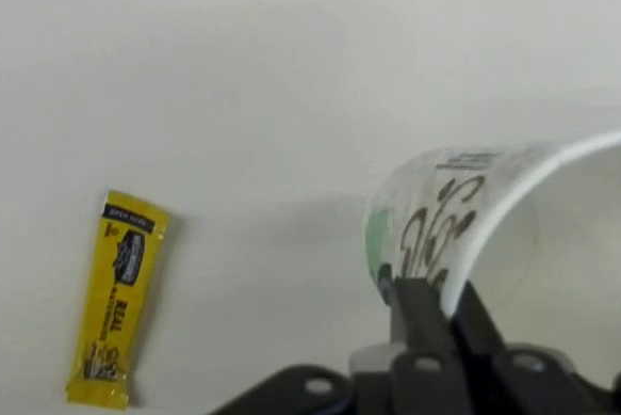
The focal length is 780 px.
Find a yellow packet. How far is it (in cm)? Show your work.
Pixel: (115, 302)
Edge pixels: (85, 295), (147, 309)
Size in pixels = √((147 − 85)² + (309 − 295)²) = 64 px
Actual size ≈ 2.7 cm
Depth = focal length × actual size / size in pixels = 780 × 2.7 / 64 = 32.9 cm
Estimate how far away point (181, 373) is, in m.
0.365
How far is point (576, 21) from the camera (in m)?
0.291
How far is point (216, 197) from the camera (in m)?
0.323
